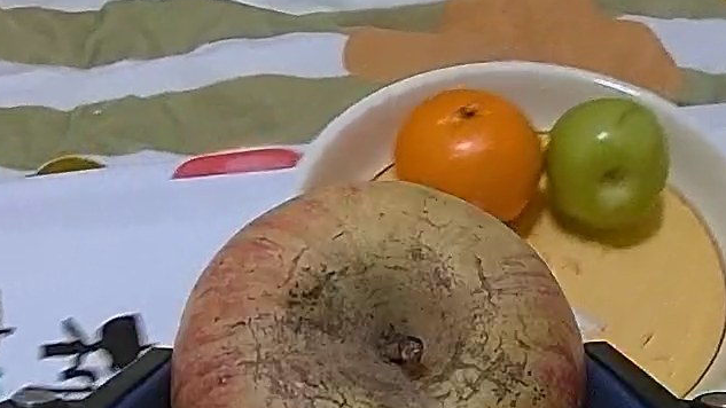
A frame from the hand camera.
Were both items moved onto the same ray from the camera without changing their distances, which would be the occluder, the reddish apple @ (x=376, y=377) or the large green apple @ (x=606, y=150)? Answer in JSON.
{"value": "the reddish apple"}
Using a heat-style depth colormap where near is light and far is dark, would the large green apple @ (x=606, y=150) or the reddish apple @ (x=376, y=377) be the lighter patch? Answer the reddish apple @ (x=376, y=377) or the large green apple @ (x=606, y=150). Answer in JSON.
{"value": "the reddish apple"}
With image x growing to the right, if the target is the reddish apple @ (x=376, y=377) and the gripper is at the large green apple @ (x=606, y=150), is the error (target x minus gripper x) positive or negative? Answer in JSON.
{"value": "negative"}
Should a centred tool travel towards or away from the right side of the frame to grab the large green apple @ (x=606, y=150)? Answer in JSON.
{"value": "towards"}
